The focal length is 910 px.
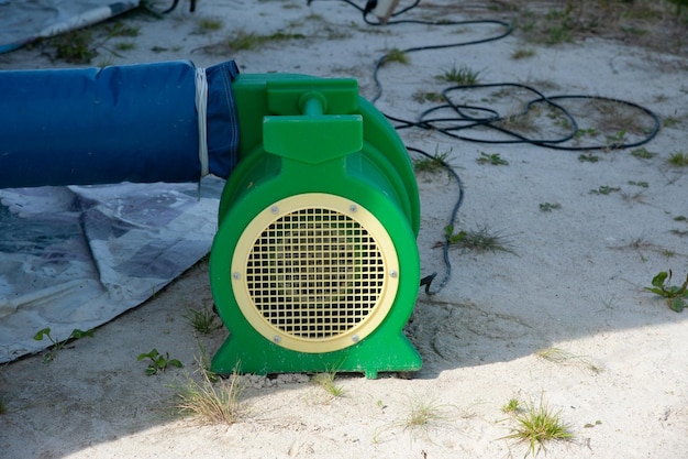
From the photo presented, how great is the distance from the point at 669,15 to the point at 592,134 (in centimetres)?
237

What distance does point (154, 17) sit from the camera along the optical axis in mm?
5961

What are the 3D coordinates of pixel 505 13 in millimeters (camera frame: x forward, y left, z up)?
(6340, -1120, 1499)

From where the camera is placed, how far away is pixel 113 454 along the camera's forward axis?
2.06 meters

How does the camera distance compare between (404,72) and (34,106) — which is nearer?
(34,106)

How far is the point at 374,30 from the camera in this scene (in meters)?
5.92

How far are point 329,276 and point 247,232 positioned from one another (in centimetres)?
23

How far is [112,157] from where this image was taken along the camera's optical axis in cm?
236

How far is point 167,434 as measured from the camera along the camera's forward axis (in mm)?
2135

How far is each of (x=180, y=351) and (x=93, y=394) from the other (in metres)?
0.28

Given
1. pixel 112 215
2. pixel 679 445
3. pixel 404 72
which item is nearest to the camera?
pixel 679 445

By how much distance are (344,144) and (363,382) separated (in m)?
0.63

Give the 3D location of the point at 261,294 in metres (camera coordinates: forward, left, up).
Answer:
(2.28, 0.21, -0.16)

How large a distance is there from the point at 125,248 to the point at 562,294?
1.44m

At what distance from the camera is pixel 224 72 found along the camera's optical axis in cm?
243

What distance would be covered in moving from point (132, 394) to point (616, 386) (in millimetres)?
1230

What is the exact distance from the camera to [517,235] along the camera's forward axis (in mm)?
3221

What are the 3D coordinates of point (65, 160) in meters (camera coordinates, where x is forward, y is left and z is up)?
(2.35, 0.72, 0.18)

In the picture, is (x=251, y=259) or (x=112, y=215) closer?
(x=251, y=259)

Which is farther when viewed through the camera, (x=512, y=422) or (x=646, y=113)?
(x=646, y=113)

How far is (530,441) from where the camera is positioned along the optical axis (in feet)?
6.89

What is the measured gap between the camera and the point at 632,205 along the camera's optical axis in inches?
137

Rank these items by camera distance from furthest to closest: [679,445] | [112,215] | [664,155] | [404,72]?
[404,72]
[664,155]
[112,215]
[679,445]
